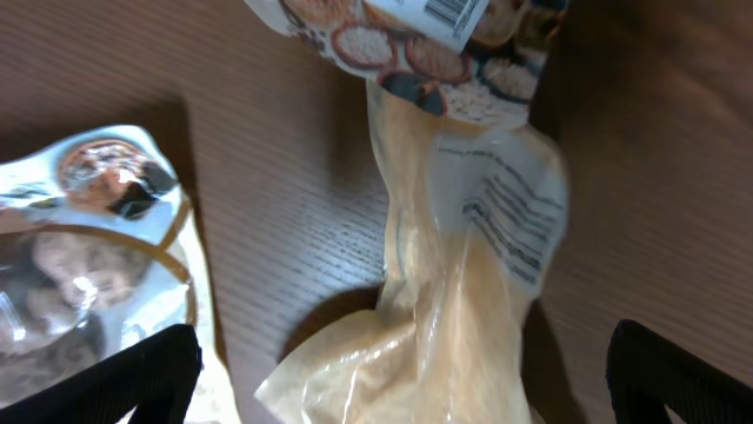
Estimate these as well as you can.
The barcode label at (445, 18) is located 102 millimetres from the end effector's fingertips.
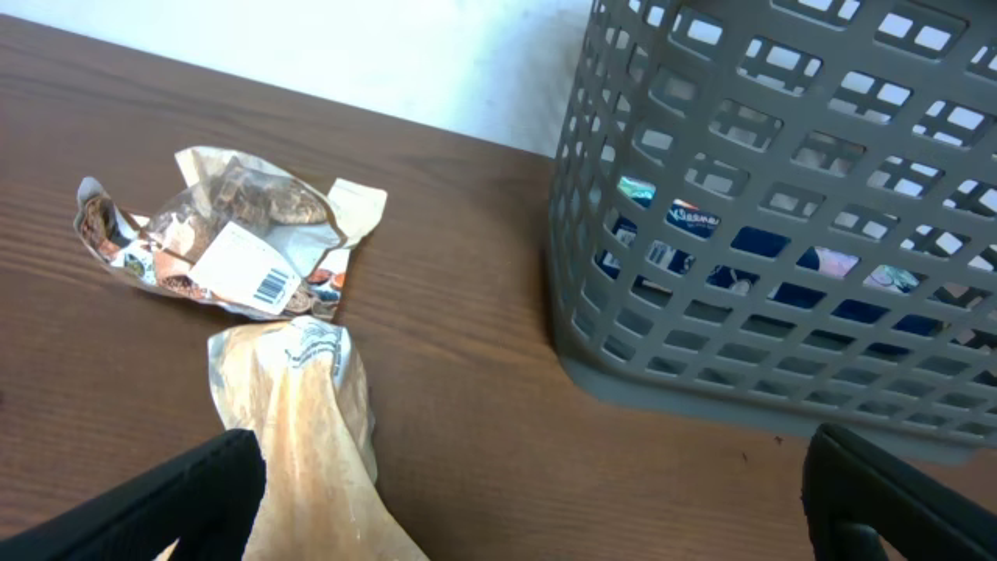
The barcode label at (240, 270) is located 229 millimetres from the end effector's fingertips.
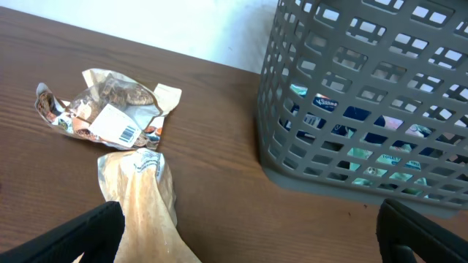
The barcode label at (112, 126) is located 229 millimetres from the end effector's fingertips.
